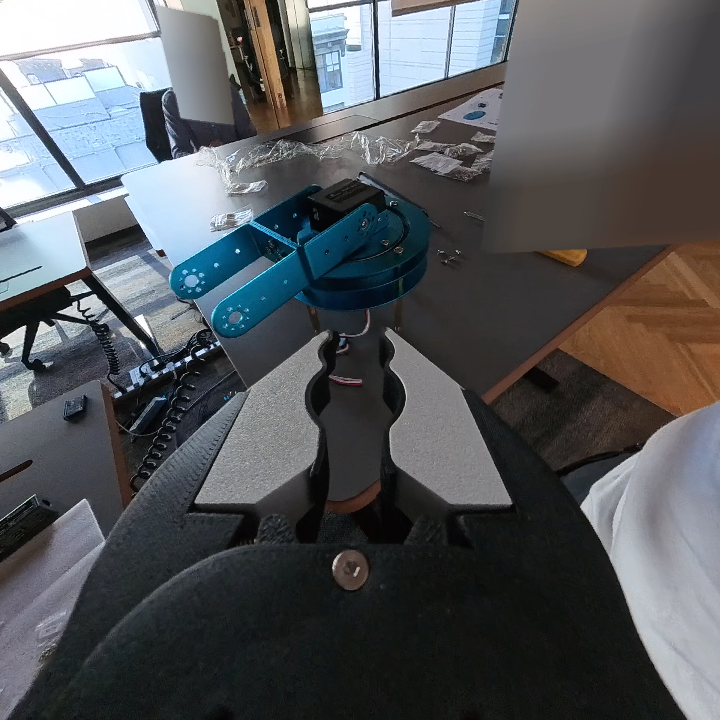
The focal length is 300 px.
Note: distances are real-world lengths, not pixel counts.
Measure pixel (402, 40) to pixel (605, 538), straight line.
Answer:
around 5064mm
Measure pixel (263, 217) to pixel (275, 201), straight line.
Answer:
around 288mm
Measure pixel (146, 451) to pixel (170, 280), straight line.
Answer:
around 1586mm
